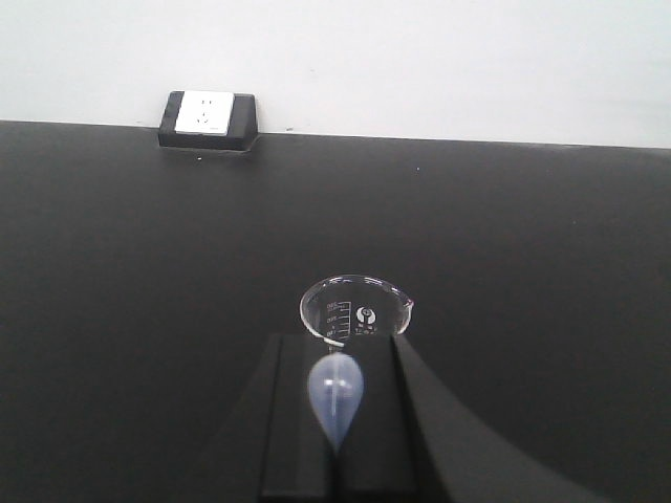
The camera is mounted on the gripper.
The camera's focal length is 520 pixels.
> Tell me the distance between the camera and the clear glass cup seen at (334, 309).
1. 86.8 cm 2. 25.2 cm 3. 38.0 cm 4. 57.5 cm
3
